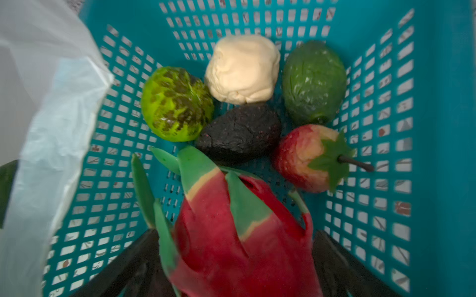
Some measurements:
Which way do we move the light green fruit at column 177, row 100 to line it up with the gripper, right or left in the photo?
right
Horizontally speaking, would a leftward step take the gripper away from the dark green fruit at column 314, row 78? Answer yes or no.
yes
